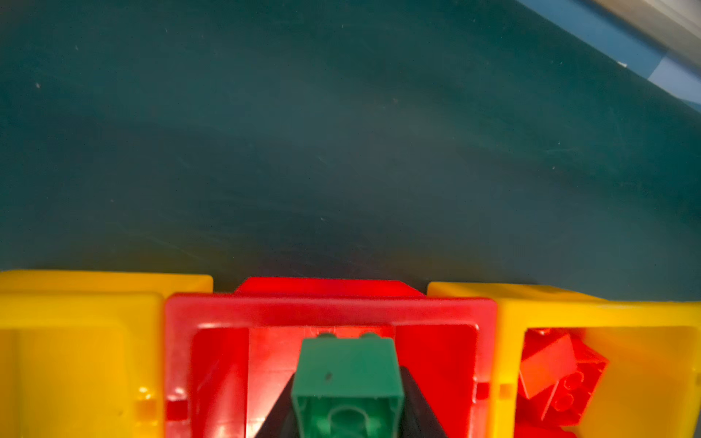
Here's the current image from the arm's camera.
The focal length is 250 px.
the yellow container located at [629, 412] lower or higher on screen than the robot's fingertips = lower
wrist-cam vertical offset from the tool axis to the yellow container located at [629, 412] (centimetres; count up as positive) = -5.4
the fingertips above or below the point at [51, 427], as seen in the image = above
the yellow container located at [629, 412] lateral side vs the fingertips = right
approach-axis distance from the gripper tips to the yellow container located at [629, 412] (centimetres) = 1.4
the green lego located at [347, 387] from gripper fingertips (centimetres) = 2.9
